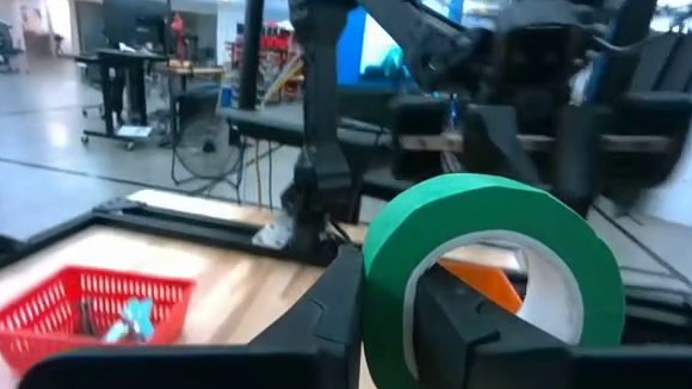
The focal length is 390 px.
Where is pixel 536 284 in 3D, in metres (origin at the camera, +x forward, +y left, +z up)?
(0.111, -0.055, -0.026)

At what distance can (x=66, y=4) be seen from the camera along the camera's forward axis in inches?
180.65

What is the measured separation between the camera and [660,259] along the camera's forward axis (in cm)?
290.7

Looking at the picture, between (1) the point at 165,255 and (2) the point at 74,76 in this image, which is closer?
(1) the point at 165,255

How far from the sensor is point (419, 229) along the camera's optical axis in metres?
0.086

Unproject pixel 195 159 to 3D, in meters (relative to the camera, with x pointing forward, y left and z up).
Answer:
(3.540, 1.383, 0.322)

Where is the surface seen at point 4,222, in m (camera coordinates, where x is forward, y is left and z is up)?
(2.221, 1.979, -0.162)

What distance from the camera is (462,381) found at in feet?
0.203

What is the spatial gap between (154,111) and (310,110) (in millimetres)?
4452

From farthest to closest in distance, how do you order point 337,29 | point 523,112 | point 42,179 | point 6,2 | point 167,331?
point 6,2
point 42,179
point 337,29
point 167,331
point 523,112

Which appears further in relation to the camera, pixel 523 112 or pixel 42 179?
pixel 42 179

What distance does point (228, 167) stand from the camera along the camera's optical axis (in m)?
3.479

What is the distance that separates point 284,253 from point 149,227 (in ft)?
0.771

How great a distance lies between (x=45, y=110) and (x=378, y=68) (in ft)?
16.946

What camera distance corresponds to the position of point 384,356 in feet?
0.285

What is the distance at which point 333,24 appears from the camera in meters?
0.523

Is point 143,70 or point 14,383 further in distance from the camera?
point 143,70

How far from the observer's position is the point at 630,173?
0.828 ft

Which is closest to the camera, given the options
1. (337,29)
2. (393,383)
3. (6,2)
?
(393,383)

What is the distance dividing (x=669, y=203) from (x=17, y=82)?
7.159 m

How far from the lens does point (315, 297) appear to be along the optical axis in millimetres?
75

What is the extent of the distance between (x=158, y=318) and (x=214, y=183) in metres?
3.011

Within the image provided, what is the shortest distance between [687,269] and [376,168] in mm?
3132
